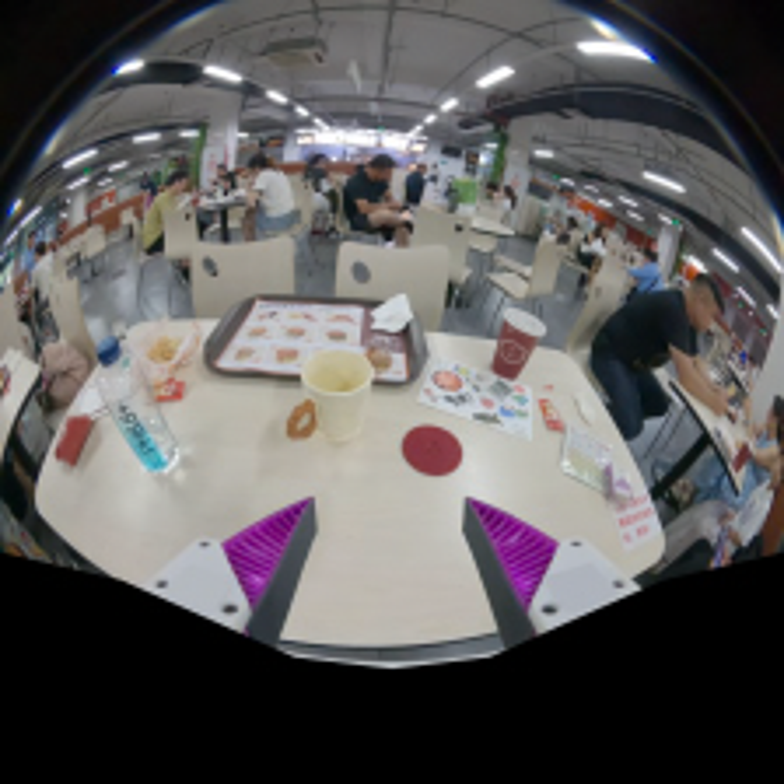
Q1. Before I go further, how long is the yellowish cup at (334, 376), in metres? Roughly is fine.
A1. Maybe 0.12 m.

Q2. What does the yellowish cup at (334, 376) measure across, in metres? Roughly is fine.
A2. Around 0.07 m, I'd say.

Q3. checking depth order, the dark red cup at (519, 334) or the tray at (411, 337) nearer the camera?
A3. The dark red cup is closest.

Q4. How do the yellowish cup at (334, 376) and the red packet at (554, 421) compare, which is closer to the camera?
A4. The yellowish cup is nearer the lens.

